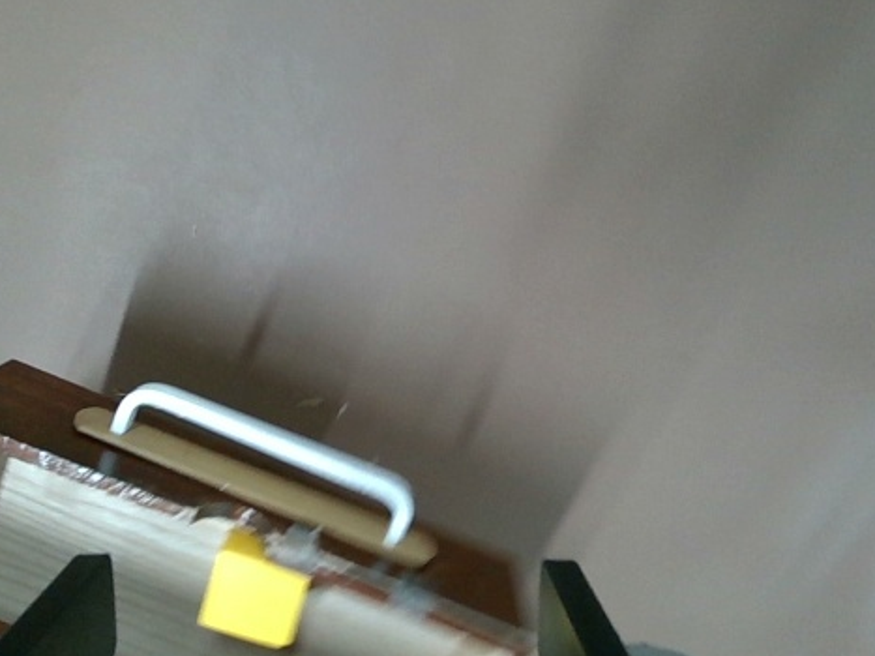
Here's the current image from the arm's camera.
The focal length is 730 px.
The left/right gap between the gripper fingers and the yellow block located at (253, 602) measures 2.3 in left.
In this camera frame, the fingers aim at the yellow block located at (253, 602) once they move down.
In the photo, the handle located at (278, 443) is found to the left of the gripper.
In the gripper's forward direction, the gap from the tips to the handle located at (278, 443) measures 8.4 in.
Measured along the approach axis, the fingertips are short of the yellow block located at (253, 602) by 8.8 in.
